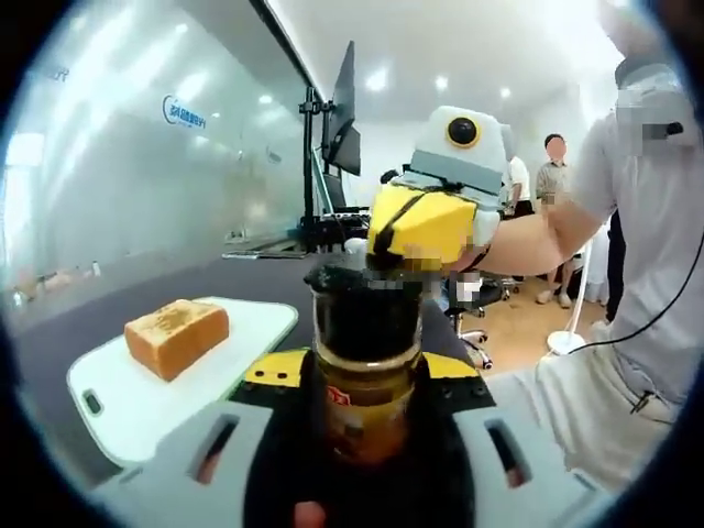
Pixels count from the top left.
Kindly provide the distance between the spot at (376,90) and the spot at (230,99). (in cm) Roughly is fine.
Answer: It's about 211 centimetres.
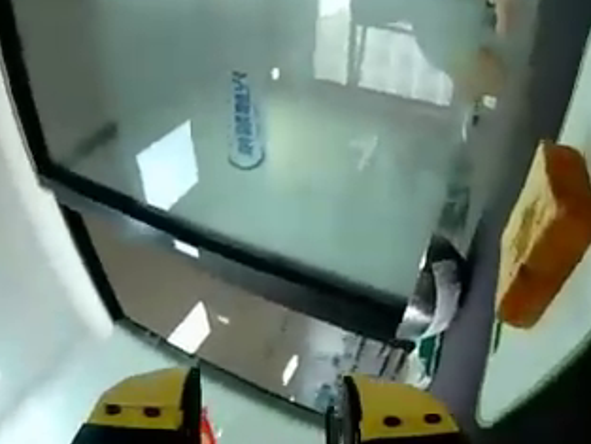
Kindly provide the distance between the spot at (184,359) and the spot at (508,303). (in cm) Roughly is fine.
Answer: It's about 186 centimetres.
